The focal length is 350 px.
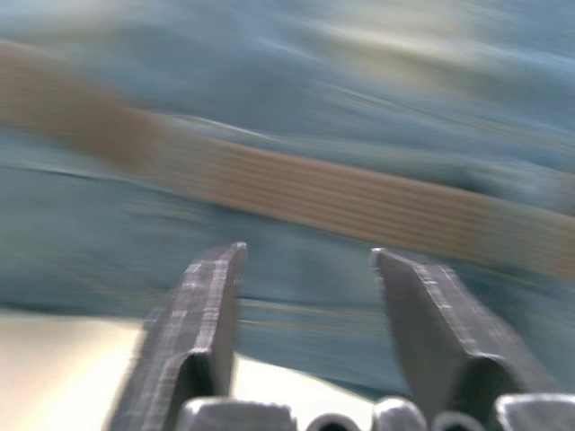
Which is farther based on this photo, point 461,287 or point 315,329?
point 315,329

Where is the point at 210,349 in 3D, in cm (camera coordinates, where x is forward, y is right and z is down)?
(5.8, -1.3, 2.2)

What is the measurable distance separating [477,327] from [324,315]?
3.63 inches

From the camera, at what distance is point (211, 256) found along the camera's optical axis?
0.265 ft

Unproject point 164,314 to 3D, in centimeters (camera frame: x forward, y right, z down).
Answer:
(6.5, -2.2, 1.8)

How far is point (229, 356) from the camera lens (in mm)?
66

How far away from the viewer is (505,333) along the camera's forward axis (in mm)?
62

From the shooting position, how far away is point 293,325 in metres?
0.151

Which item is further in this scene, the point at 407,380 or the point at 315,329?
the point at 315,329

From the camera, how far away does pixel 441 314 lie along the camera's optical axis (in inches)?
2.58

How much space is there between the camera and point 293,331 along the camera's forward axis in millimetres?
151

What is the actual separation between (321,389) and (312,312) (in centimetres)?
3.1

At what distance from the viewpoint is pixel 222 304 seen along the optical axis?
0.066 m

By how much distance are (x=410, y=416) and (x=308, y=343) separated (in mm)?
97

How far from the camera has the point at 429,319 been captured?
0.225ft
